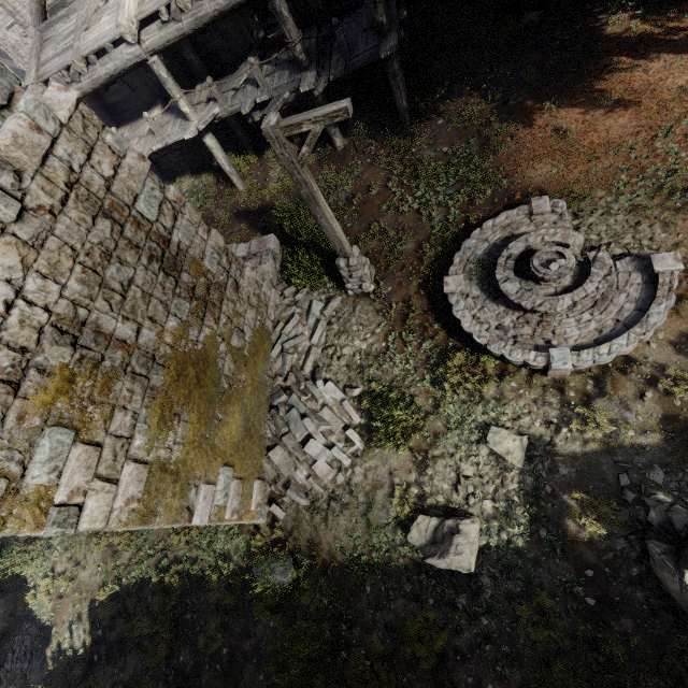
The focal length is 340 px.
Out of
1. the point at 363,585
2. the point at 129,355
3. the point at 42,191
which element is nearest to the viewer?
the point at 42,191

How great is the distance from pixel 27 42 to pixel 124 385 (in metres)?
26.5

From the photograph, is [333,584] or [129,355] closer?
[129,355]

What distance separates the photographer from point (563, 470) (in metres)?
6.31

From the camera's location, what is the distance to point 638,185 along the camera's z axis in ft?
25.2

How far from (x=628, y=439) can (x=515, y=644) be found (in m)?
3.99

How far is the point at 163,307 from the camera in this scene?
626 cm

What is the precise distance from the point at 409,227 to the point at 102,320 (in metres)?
7.80

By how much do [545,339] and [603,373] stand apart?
1.21 metres

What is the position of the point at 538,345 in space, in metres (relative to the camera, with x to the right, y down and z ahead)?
(3.89, 0.03, 6.90)

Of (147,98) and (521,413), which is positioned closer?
(521,413)

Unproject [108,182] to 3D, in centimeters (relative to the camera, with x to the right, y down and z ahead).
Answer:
(-379, -260, 553)

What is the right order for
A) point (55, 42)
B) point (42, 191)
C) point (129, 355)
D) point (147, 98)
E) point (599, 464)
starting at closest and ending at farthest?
point (42, 191) < point (129, 355) < point (599, 464) < point (55, 42) < point (147, 98)

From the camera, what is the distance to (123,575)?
30.8 ft

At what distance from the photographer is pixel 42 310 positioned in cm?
447

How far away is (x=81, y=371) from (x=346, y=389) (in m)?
5.36

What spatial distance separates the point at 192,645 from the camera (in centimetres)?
783

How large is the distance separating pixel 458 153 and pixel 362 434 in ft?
27.8

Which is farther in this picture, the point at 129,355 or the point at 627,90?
the point at 627,90

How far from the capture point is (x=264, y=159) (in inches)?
555

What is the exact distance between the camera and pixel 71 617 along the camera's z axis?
9.58 meters

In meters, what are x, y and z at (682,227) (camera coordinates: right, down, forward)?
(6.91, -2.39, 7.04)

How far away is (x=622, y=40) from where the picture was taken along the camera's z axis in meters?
9.27
